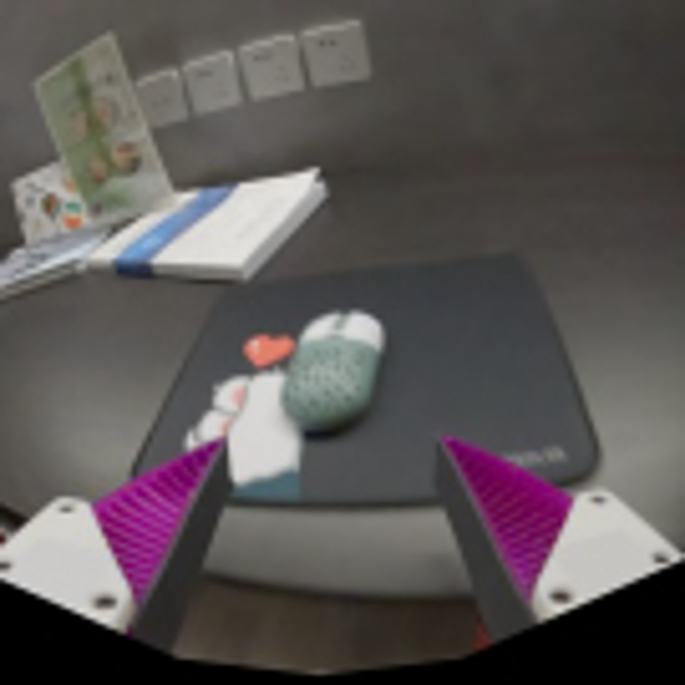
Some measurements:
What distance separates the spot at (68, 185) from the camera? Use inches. Roughly 28.2 inches.
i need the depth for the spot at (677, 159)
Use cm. The spot at (677, 159) sits about 51.7 centimeters away.
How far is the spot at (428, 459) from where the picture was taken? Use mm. It's roughly 255 millimeters from the lens.
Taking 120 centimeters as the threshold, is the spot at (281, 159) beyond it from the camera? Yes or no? no
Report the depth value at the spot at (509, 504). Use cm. Approximately 11.4 centimeters.
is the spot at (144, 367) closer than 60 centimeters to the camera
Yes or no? yes
